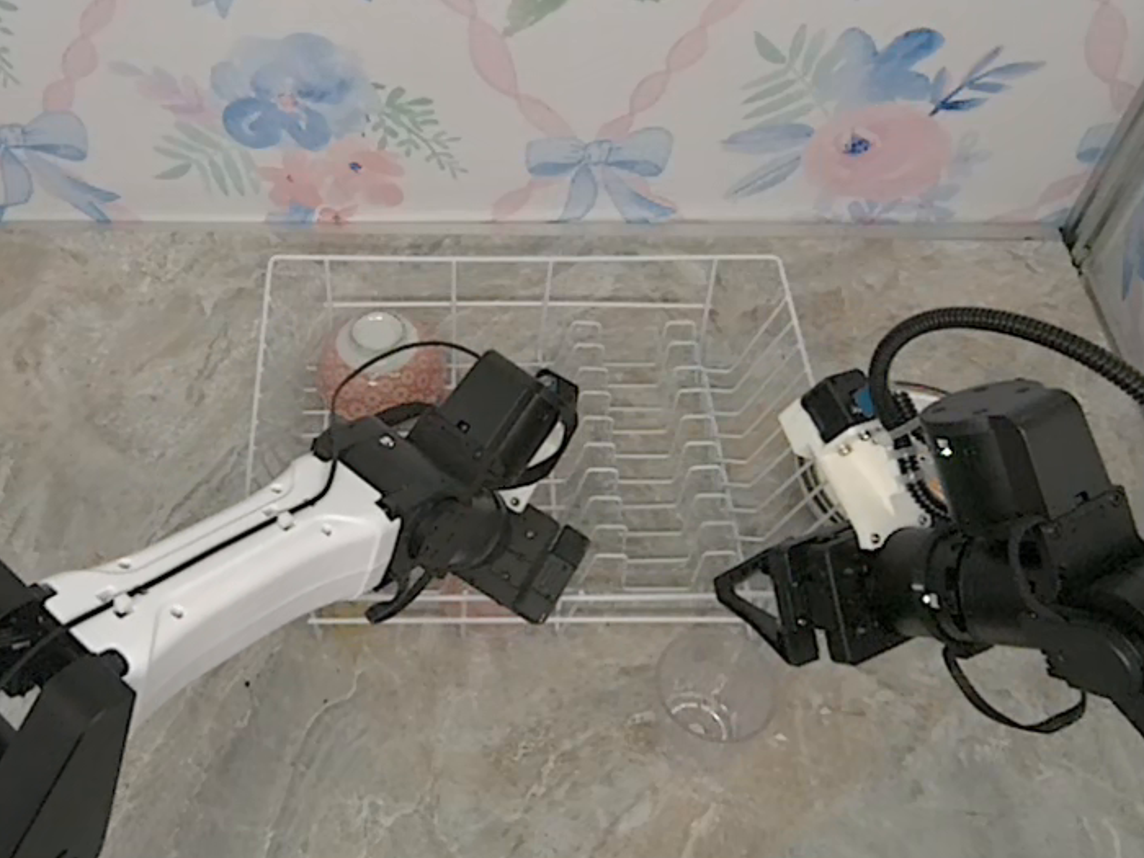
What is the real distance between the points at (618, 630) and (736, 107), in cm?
51.6
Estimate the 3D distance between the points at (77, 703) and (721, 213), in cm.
95.0
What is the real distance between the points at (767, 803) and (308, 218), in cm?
70.8
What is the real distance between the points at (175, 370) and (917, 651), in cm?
67.2
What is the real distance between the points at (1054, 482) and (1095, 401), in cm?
64.5
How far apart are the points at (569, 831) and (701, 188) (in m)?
0.654
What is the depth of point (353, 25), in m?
1.085
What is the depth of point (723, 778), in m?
0.886
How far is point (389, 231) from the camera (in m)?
1.238
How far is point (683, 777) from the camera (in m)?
0.885
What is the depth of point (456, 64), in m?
1.116
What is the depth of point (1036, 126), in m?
1.175
